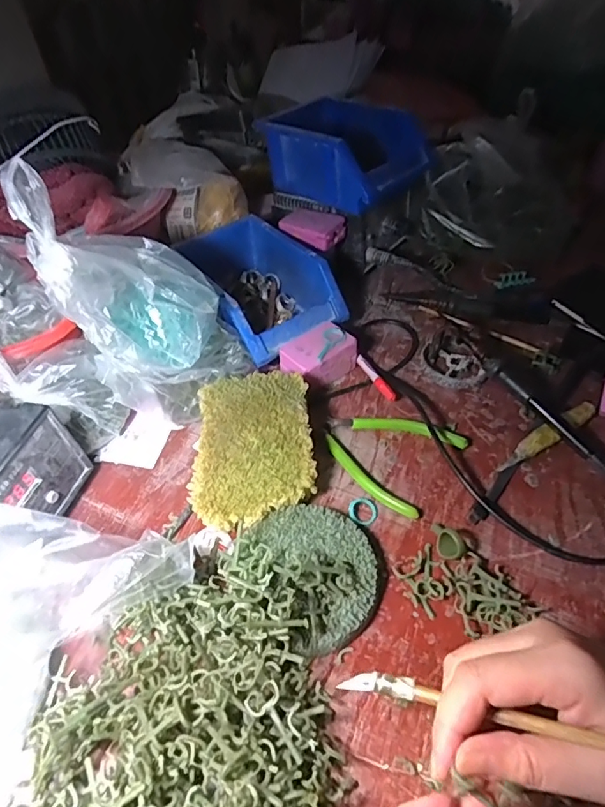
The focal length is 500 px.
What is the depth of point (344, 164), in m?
0.556
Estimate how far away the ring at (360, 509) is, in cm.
39.9
